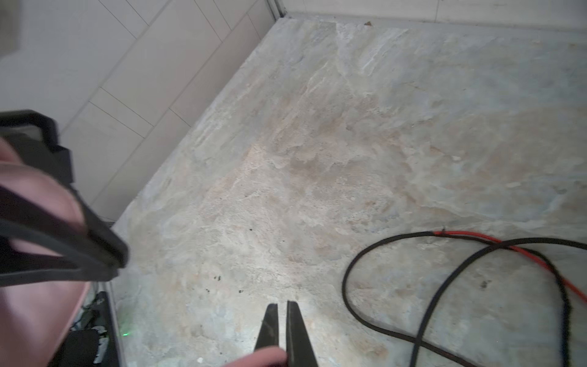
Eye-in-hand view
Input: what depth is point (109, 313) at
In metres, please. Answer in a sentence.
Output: The depth of point (109, 313) is 0.403 metres.
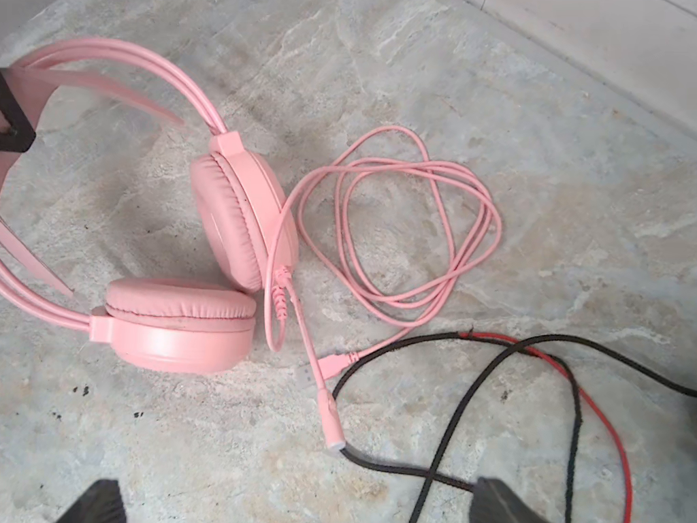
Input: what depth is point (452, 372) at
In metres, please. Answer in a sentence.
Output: The depth of point (452, 372) is 0.365 metres.
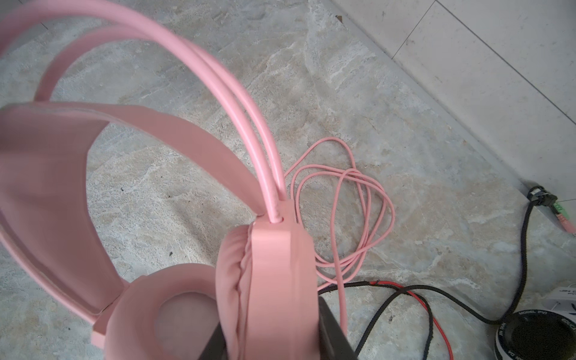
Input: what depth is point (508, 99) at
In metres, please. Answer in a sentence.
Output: The depth of point (508, 99) is 0.282 metres.
